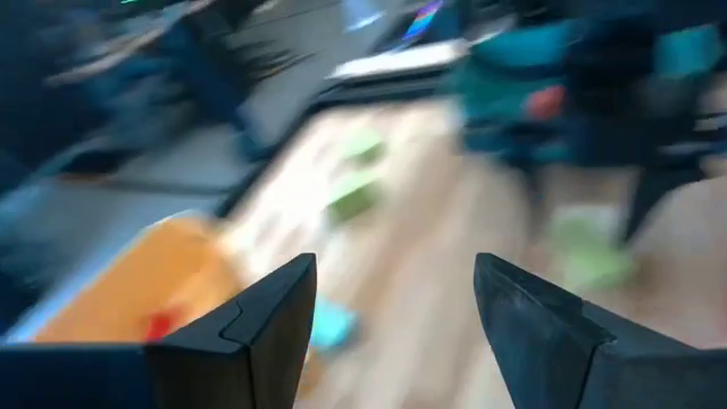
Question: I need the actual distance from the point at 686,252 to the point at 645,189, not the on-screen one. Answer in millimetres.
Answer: Just about 68 mm.

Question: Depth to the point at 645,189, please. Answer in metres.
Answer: The point at 645,189 sits about 0.23 m away.

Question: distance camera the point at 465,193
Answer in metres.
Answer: It's roughly 0.38 m from the lens.

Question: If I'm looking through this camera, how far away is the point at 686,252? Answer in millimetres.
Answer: Maybe 257 mm.

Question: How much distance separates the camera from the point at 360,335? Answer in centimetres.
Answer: The depth is 31 cm.

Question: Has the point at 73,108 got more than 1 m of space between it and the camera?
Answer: Yes.

